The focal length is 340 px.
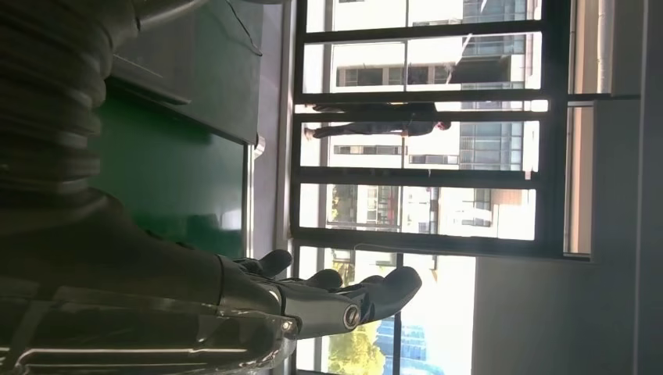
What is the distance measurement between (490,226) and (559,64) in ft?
4.298

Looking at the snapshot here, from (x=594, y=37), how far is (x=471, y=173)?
1295 mm

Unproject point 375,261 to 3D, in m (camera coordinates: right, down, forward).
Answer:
(0.382, 0.587, 2.845)

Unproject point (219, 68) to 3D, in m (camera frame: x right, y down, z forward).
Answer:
(-0.183, -0.204, 0.553)

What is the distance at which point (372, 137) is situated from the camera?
2.918 meters

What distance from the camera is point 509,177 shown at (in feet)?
8.349

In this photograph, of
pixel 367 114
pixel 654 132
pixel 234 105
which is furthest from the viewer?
pixel 367 114

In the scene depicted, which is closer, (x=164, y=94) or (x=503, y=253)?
(x=164, y=94)

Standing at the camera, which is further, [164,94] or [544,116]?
[544,116]

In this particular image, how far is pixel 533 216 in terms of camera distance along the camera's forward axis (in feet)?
8.166

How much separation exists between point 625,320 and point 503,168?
125.6 centimetres

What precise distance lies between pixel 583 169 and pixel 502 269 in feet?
3.002

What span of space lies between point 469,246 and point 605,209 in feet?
2.995

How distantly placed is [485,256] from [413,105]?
52.53 inches

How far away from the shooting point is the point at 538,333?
2.371 meters

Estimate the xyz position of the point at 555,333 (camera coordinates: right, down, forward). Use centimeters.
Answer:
(157.6, 99.1, 233.2)

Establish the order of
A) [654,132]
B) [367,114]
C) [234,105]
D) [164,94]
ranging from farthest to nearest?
[367,114] → [654,132] → [234,105] → [164,94]

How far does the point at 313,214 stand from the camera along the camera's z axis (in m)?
2.976

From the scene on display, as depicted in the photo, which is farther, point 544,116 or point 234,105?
point 544,116

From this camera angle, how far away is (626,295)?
218.8 cm

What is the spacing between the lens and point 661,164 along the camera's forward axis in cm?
204.9

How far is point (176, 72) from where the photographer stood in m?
0.403

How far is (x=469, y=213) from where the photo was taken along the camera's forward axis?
2.628 meters
